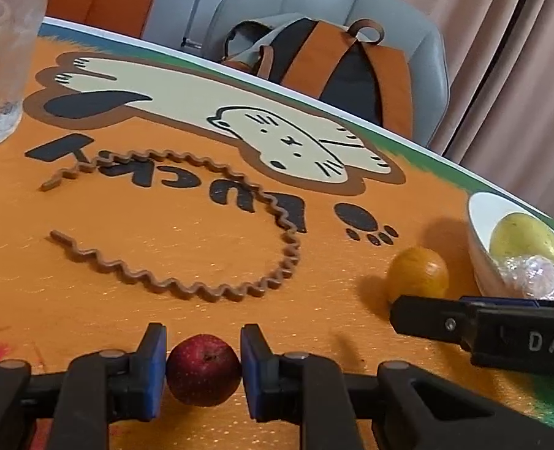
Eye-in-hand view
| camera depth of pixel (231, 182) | 0.298 meters |
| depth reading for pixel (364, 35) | 0.764 meters |
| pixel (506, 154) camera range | 1.701 meters |
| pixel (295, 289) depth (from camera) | 0.240 meters |
